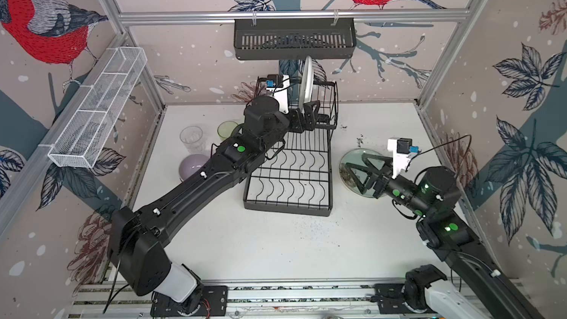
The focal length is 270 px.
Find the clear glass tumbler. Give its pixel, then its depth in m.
(192, 137), 1.079 m
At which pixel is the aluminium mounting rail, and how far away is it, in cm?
(117, 299), 75.6 cm
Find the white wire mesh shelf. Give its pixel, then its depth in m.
(85, 133), 0.730 m
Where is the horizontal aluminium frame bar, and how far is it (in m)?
(235, 15), 0.963 m
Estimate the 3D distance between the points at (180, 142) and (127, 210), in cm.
57.2
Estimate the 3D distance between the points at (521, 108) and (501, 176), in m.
0.22
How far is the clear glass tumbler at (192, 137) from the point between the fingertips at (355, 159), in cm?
65.0
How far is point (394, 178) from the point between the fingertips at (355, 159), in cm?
10.7
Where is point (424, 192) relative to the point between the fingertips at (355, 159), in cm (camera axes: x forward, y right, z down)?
-15.0, 9.9, 5.0
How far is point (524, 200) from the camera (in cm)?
74.5
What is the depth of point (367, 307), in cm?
73.5
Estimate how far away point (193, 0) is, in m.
0.92
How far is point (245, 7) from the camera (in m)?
0.96
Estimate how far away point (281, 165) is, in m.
1.00
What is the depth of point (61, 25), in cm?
73.2
